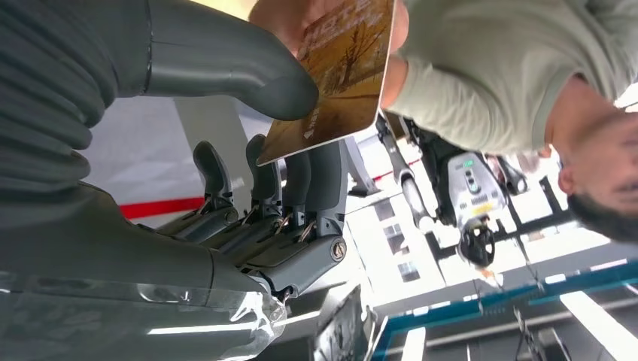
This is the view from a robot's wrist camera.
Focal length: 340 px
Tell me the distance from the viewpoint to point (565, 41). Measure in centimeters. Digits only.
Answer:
53.4
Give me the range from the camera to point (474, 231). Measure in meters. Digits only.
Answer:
1.486
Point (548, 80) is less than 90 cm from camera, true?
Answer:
Yep
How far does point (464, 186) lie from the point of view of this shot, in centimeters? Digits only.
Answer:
146.6
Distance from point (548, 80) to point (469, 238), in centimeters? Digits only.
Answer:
106.3
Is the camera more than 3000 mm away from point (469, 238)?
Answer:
Nope
